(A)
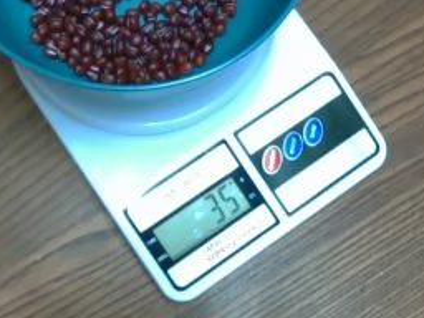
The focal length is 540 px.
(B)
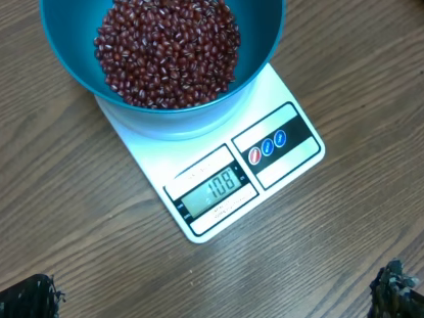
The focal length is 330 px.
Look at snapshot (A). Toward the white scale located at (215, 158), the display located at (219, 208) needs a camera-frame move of 0.002 m left, 0.027 m up and 0.001 m forward.
